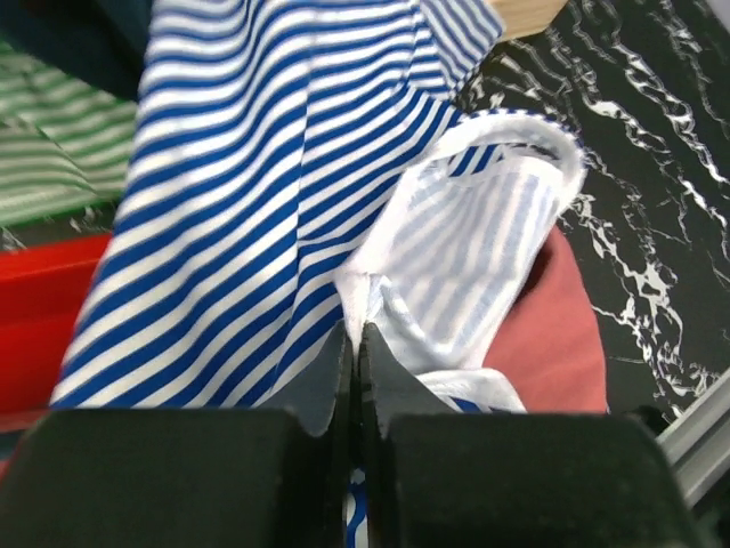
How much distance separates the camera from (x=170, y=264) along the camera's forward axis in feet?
0.499

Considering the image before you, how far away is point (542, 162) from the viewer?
199 mm

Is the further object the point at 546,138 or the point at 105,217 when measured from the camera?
the point at 105,217

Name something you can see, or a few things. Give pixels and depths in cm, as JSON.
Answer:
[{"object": "striped cloth", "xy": [262, 171], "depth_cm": 17.4}]

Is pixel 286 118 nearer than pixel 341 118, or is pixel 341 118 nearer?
pixel 286 118

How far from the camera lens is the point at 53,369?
256 millimetres

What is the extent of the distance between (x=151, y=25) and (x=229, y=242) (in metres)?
0.090

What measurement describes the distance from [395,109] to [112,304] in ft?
0.584

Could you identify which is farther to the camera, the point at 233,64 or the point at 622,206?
the point at 622,206

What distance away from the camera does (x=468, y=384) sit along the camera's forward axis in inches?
5.86

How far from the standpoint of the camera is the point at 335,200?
203 millimetres

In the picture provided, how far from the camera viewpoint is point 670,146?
1.271 ft

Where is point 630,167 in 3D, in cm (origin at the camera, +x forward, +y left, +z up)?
(37.5, -22.4, 9.4)

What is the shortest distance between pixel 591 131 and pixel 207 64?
0.324 m

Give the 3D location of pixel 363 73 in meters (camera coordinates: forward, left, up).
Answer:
(0.230, 0.002, 0.106)

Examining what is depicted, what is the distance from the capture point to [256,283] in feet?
0.545

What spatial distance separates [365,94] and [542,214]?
109 mm

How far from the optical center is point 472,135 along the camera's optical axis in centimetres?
22.3
